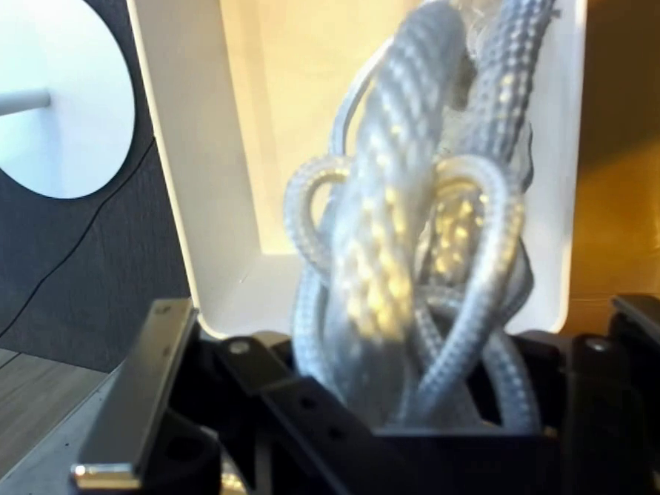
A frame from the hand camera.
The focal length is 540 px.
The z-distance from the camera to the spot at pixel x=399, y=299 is 12.5 cm.
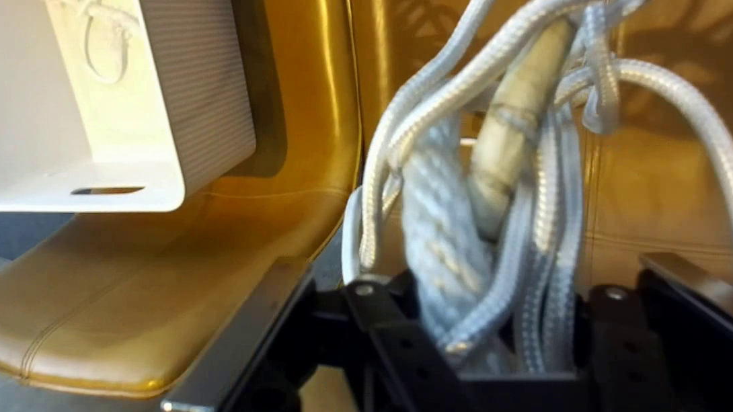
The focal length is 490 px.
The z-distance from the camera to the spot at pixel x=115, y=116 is 63.5 cm.
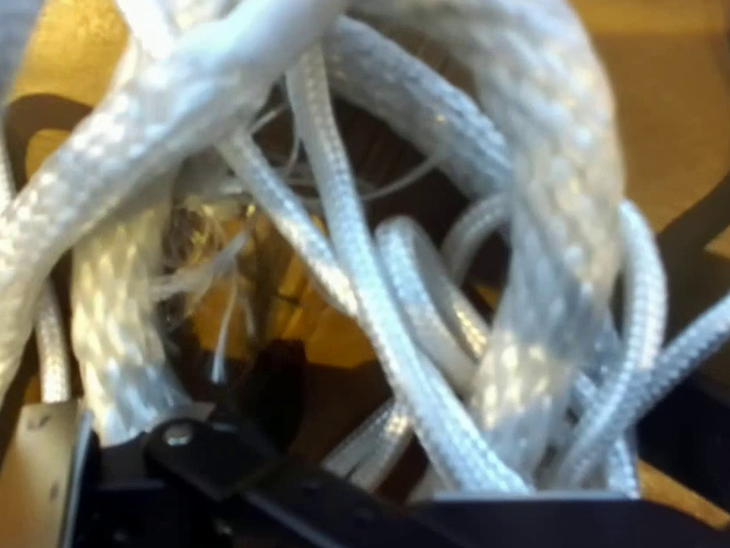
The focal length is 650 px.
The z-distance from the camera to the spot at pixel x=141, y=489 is 9.6 cm.
